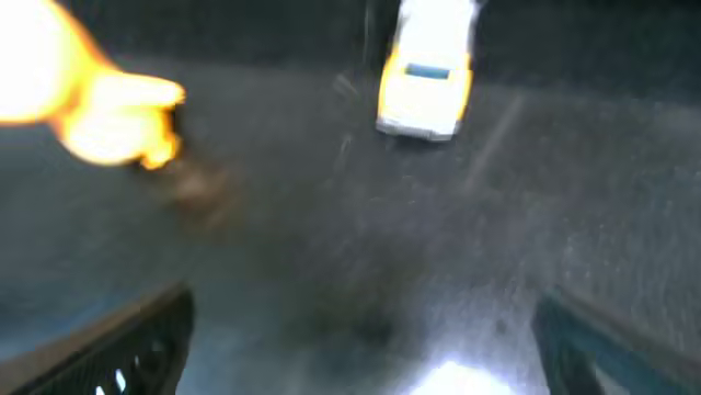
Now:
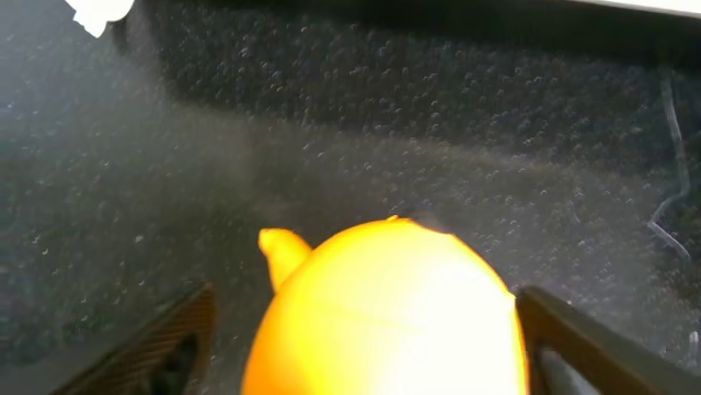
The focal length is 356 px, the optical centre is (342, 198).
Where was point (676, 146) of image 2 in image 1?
[363, 39]
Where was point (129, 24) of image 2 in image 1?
out of view
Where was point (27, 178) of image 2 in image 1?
out of view
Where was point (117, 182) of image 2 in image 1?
out of view
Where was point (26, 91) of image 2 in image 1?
out of view
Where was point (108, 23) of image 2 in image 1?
out of view
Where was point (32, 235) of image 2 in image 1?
out of view
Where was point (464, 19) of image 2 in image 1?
out of view
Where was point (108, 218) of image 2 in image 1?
out of view
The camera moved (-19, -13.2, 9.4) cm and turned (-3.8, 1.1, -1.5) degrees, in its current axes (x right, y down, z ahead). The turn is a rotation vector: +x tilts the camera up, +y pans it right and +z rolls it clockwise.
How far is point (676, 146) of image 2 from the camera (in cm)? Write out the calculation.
In image 1: (363, 39)
Lens distortion: small
Corrected for the turn = (363, 39) rotated by (3.8, -1.1, 1.5) degrees = (361, 11)
Shift in x = 361 - 676 = -315 px
Pixels from centre = 361 - 342 = 19 px
Depth = (focal length * move right - pixels from centre * move ahead) / shift = (356 * (-19) - 19 * 9.4) / (-315) = (-6764 - 178.6) / (-315) = -6942.6 / (-315) = 22.0 cm
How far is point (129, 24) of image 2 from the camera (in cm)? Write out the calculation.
In image 1: out of view, so can't triangulate
Depth by eye: about 26.0 cm
